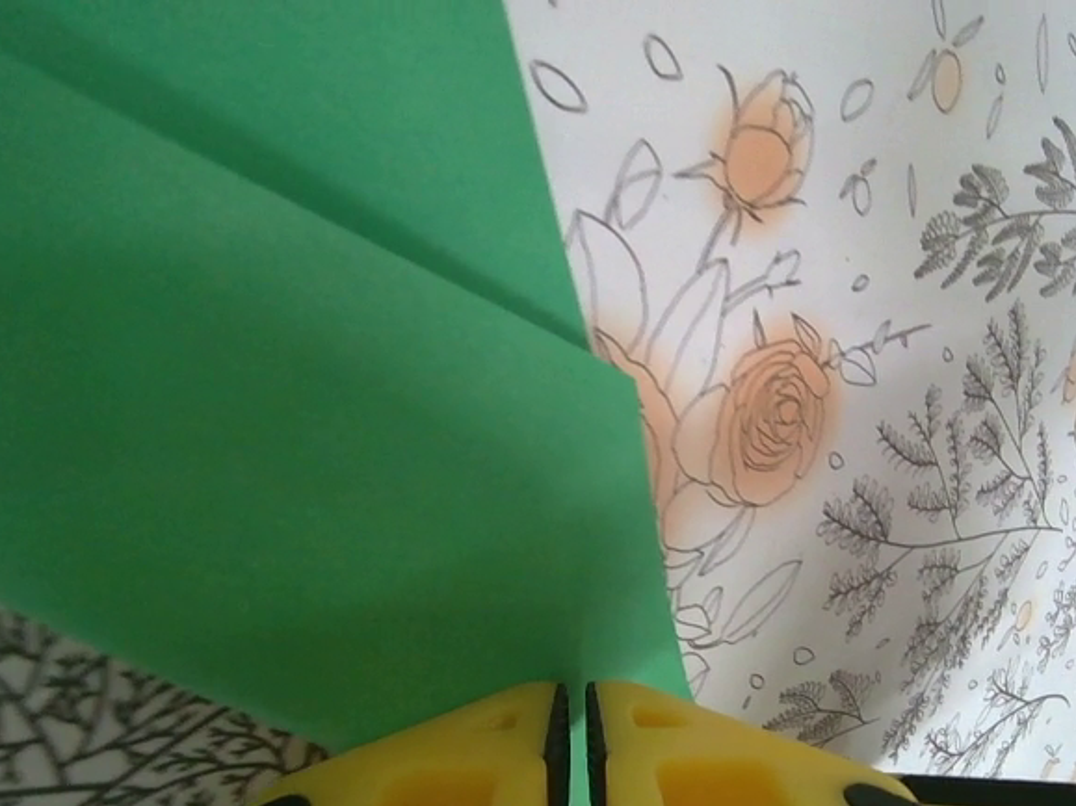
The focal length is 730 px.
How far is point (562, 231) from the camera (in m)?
0.081
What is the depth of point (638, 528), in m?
0.096
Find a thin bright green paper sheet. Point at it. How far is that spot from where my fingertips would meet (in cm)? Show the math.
Where the fingertips would meet: pixel (575, 711), depth ≈ 9.4 cm
Thin bright green paper sheet: pixel (277, 465), depth ≈ 6.6 cm
Forward = object depth - fingertip depth = 6.6 - 9.4 = -2.8 cm
Right of the fingertips ≈ -2.8 cm
Down from the fingertips ≈ -3.3 cm
Distance = sqrt(forward^2 + right^2 + down^2) = sqrt((-2.8)^2 + (-2.8)^2 + (-3.3)^2) = 5.2 cm
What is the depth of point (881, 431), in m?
0.132
